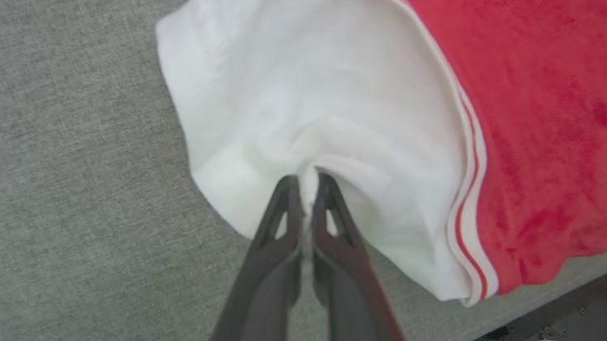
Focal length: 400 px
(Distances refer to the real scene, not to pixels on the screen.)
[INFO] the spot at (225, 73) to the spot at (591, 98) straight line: 147 mm.
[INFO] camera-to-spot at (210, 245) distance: 144 mm.
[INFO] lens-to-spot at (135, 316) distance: 141 mm.
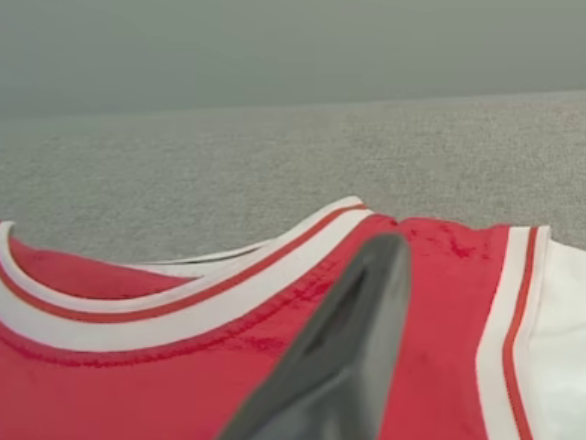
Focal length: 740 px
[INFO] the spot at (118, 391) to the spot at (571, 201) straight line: 187 mm.
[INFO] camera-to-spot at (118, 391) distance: 274 mm.
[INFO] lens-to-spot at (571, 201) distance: 303 mm.
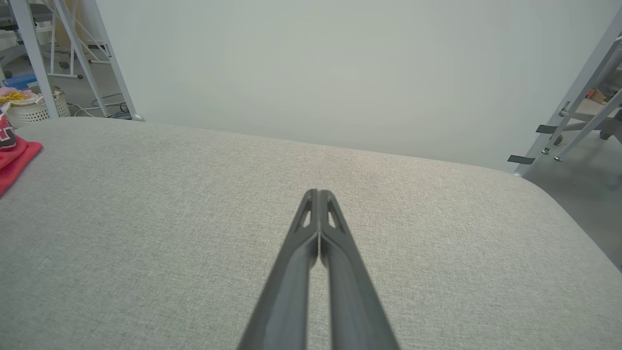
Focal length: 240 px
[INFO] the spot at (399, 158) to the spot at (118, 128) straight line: 551 mm.
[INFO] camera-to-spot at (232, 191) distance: 321 mm.
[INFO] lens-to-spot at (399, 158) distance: 440 mm.
